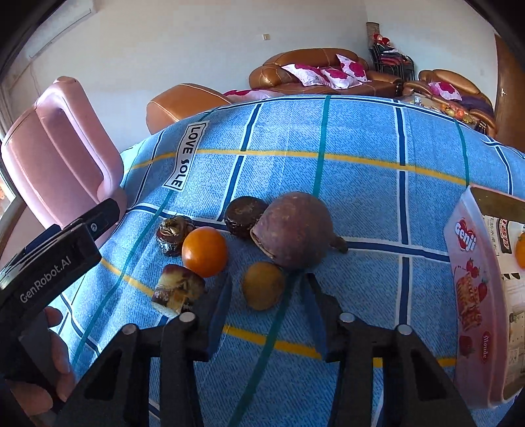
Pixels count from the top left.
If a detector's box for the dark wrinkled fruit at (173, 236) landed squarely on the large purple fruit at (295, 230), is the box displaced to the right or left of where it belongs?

Right

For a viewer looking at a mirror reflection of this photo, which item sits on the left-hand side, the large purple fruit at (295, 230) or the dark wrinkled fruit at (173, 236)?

The large purple fruit

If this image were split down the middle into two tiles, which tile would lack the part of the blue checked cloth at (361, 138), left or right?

Left

